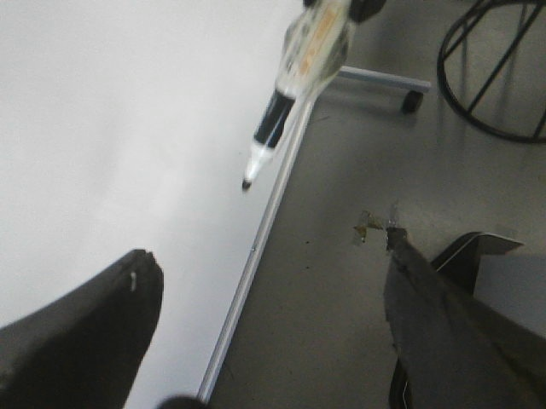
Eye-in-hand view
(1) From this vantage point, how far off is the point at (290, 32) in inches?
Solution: roughly 7 inches
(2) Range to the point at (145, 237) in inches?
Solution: roughly 15 inches
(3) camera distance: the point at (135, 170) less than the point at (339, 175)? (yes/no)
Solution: yes
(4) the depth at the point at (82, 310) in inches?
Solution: roughly 3 inches
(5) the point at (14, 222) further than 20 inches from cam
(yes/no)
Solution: no
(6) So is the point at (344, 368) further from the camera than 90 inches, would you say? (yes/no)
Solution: no
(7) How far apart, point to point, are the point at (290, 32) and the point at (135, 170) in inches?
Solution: roughly 9 inches
